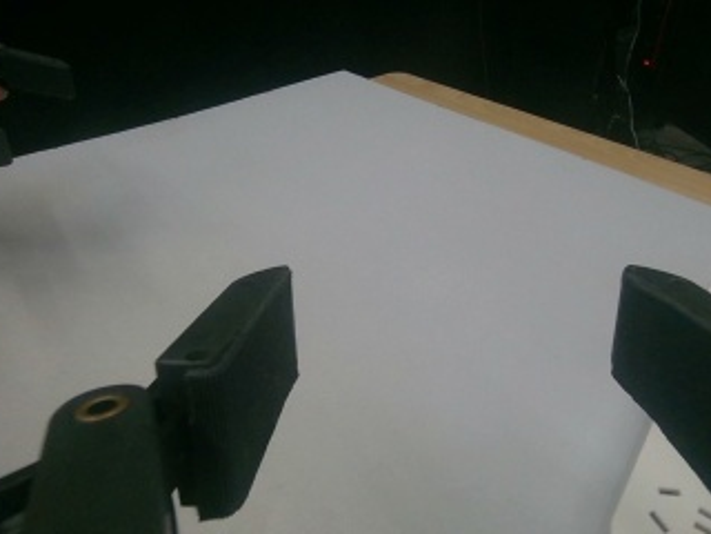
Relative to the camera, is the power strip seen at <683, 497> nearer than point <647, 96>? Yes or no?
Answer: Yes
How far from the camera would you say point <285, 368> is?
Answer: 9 cm
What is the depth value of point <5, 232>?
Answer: 41 cm
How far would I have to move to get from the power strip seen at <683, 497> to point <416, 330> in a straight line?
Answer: 16 cm
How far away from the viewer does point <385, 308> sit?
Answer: 31 cm
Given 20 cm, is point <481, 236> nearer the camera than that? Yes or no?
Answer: No
